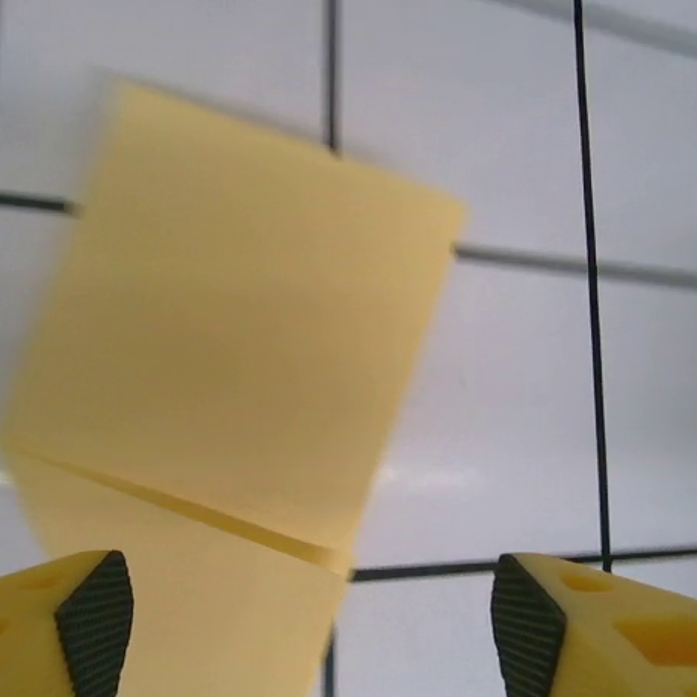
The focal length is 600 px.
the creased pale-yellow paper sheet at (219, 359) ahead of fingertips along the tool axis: 3.2 inches
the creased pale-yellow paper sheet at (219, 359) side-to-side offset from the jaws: Left 1.0 inches
